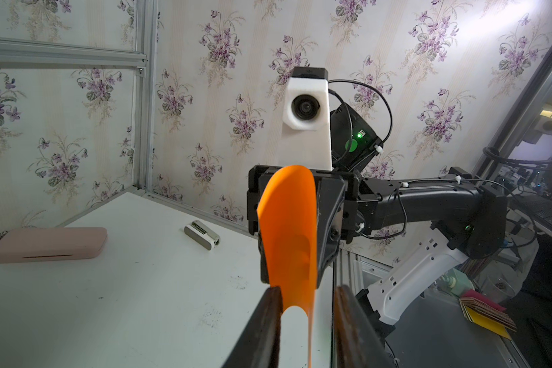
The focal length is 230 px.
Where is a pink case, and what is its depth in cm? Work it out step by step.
Position in the image: (49, 243)
Endpoints: (49, 228), (50, 261)
Span in the image = sqrt((50 - 49)^2 + (261 - 228)^2) = 33 px
Physical span: about 7.2 cm
Depth = focal length * physical span / span in the image = 230 * 7.2 / 33 = 50.2 cm
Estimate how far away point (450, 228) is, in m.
0.384
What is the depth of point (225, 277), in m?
0.582
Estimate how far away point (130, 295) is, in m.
0.478
